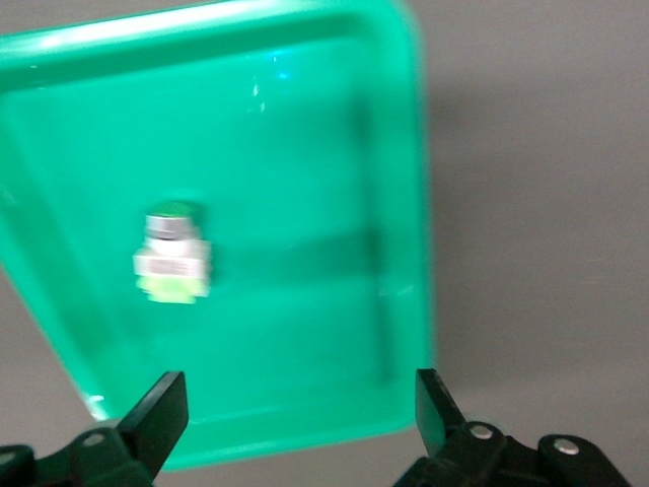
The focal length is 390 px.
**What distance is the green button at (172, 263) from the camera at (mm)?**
258mm.

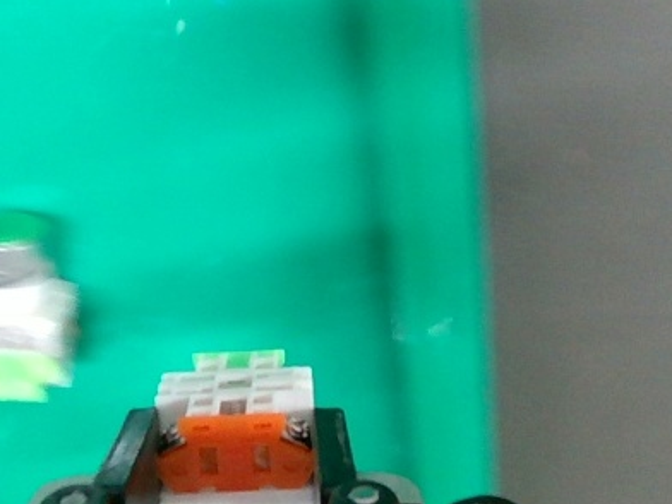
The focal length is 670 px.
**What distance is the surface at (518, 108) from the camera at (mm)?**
243mm.

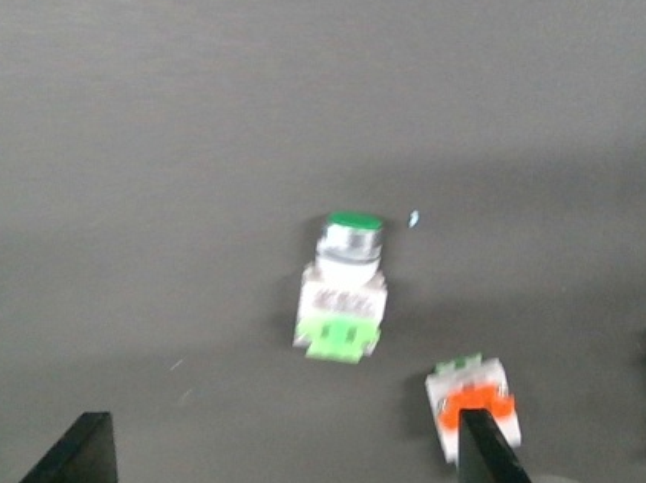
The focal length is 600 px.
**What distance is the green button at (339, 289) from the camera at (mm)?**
272mm.

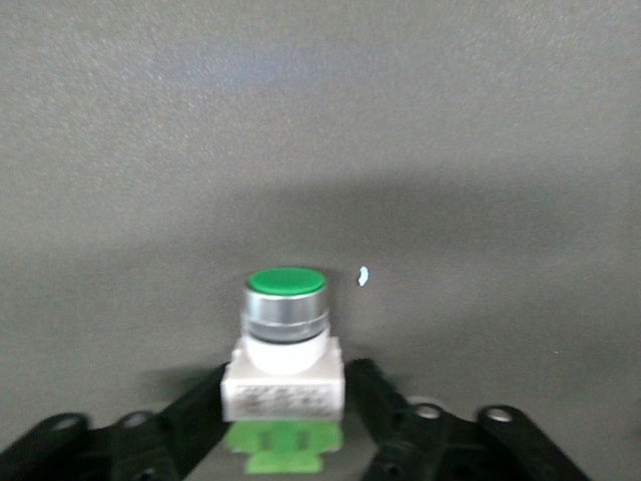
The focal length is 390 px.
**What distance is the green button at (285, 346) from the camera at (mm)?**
119mm.

